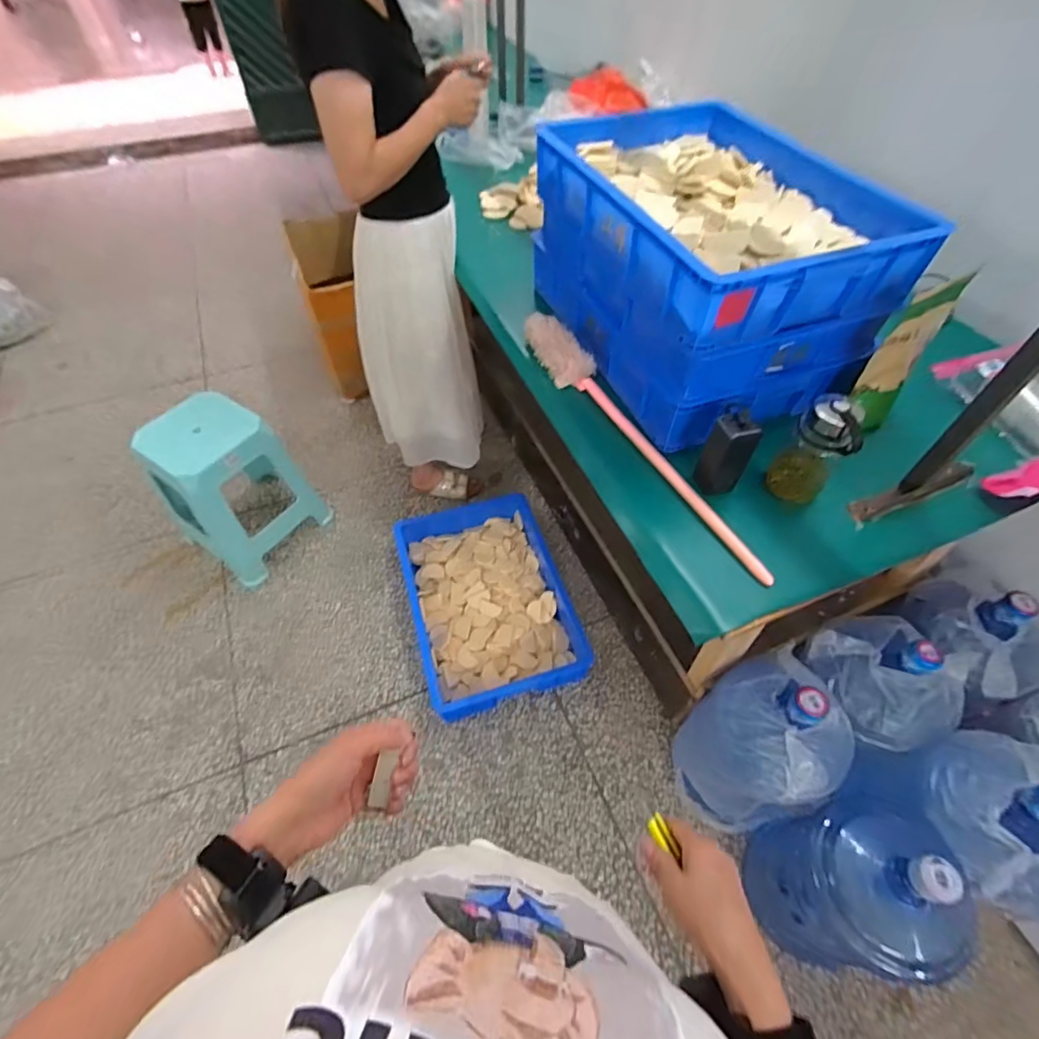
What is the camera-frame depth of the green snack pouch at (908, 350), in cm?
81.4
